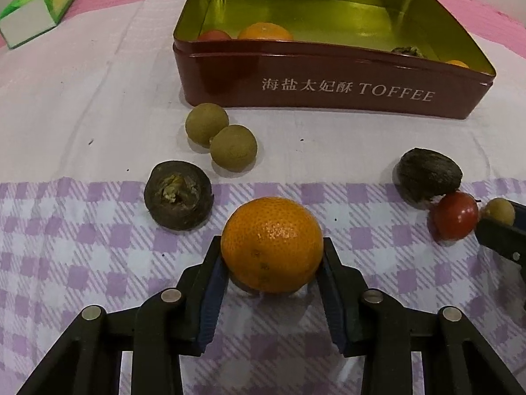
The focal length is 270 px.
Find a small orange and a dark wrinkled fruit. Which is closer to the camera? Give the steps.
Small orange: pixel (270, 241), depth ≈ 9.3 cm
Dark wrinkled fruit: pixel (177, 191), depth ≈ 12.1 cm
Compare the depths: 9.3 < 12.1
Answer: small orange
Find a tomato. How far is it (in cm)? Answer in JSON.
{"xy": [455, 215], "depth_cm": 12.3}
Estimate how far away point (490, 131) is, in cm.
18.3
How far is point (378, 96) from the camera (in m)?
0.168
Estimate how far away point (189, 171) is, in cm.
13.1
